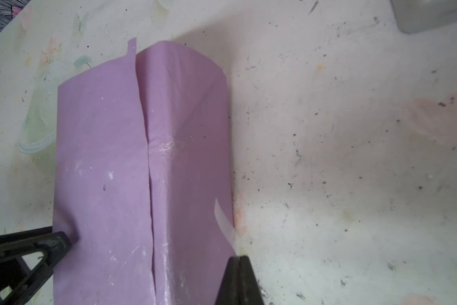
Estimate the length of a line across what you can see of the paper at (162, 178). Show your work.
True size ≈ 15.7 cm
Opposite edges: (55, 178), (231, 178)
Apparent size = 231 − 55 = 176 px
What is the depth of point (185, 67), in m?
0.129
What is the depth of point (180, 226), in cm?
12.1
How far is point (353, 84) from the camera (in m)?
0.146
